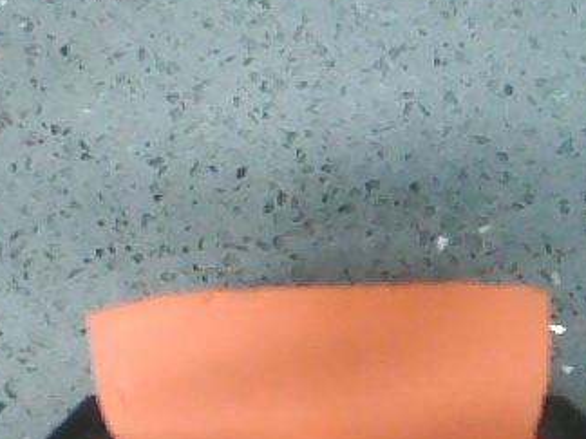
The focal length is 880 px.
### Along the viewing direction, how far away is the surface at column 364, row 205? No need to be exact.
About 18 centimeters.

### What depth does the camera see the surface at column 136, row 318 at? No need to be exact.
About 11 centimeters.

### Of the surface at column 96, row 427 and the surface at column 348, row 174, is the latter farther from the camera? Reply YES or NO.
YES.

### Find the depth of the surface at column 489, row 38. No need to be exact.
About 19 centimeters.

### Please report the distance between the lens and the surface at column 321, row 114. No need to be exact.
About 19 centimeters.

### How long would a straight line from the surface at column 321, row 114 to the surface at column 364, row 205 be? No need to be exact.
About 2 centimeters.

